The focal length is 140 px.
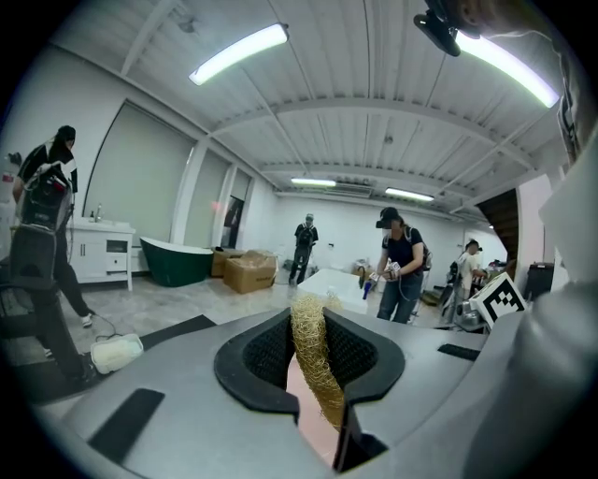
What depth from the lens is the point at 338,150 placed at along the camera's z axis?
2.493 meters

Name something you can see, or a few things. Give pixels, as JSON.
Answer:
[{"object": "scrubber", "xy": [313, 366]}]

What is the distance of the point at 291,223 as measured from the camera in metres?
4.888

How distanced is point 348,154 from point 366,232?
242.4cm

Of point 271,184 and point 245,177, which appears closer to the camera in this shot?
point 245,177

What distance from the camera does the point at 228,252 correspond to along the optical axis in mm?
2572

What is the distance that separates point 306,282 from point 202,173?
293.3 cm

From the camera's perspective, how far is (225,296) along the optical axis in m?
1.893

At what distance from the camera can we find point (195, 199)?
94.80 inches

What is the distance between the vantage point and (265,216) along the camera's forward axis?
15.008 ft

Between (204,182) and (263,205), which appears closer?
(204,182)

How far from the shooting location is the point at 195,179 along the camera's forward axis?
2206 millimetres

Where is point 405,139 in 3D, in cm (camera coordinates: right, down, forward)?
(163.3, -160.4, 171.1)

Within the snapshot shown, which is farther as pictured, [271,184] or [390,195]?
[271,184]

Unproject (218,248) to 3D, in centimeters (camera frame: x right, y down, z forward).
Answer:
(-169.4, 18.2, 255.4)

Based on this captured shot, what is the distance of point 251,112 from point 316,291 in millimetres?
2757

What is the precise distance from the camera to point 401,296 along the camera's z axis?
1168 millimetres

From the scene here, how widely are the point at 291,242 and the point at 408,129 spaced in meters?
4.231
